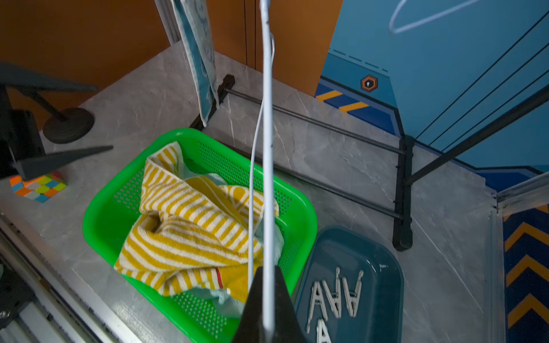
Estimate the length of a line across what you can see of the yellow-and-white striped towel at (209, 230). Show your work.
Real size ≈ 19.5 cm
Edges: (139, 209), (248, 242)
Size in the image = √((248 - 139)² + (242 - 209)²) = 114 px
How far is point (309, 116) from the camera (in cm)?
60.8
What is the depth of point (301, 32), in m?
0.527
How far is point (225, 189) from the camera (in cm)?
41.8
